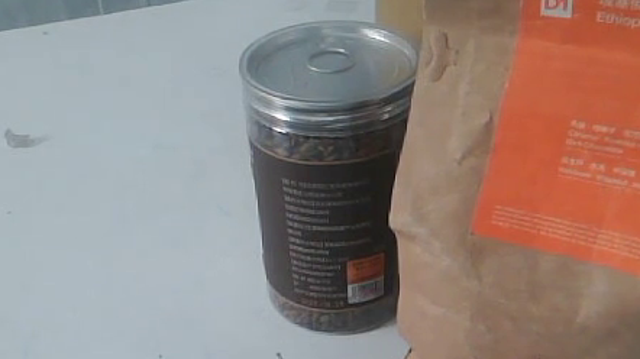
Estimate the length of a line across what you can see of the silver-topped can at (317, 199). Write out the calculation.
Actual size: about 13.4 cm
Endpoints: (307, 328), (331, 22)
Apparent size = sqrt((331 - 307)^2 + (328 - 22)^2) = 307 px
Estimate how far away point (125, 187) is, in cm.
44.1
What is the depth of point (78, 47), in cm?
62.3
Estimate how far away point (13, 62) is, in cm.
60.2
